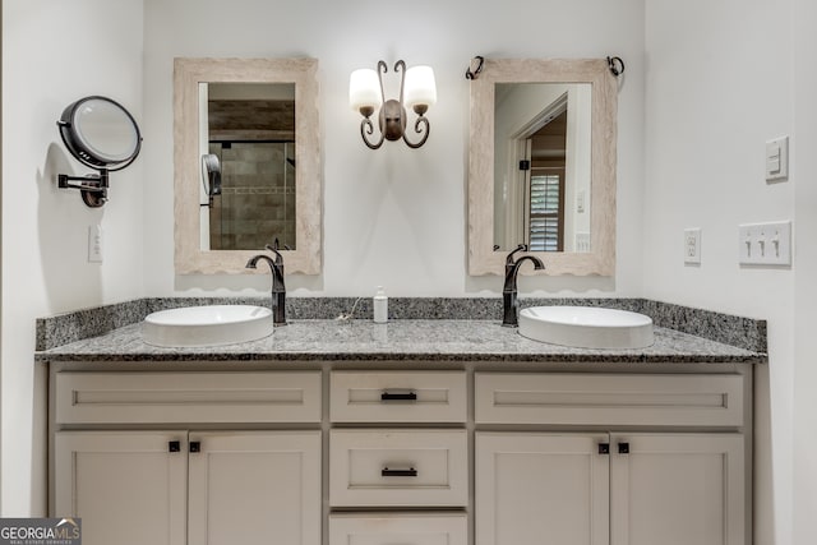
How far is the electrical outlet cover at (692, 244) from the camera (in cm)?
138.8
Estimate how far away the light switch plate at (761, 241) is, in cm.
109.6
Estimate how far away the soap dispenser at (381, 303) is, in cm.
155.4
